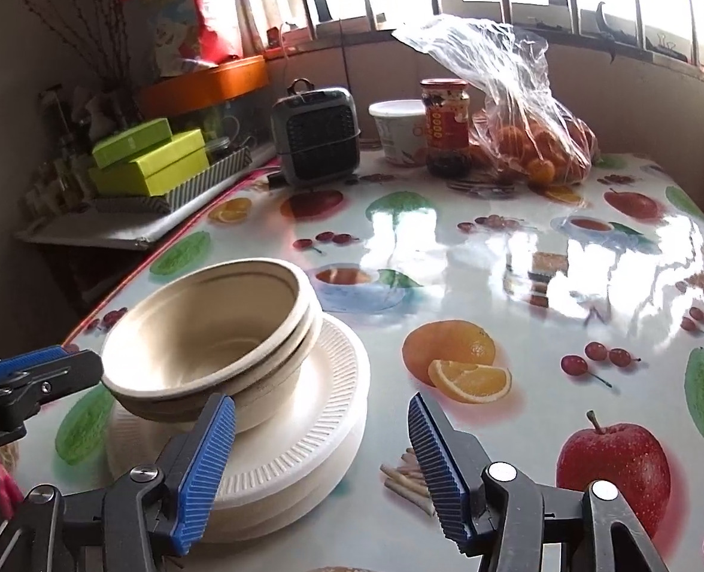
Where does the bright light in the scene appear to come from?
It comes from the barred window at the back, which casts glare on the table.
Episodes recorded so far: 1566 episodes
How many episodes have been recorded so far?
So far, 1566 episodes have been recorded.
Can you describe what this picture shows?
Gripper fingers are held over a table with a fruit-patterned cover, where stacked bowls sit on stacked plates, with a jar, a tub and a bag of round orange fruit near a window.
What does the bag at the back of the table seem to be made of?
It seems to be made of clear, thin plastic.
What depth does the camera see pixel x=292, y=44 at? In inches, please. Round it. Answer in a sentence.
Looking through the camera, pixel x=292, y=44 is about 28in away.
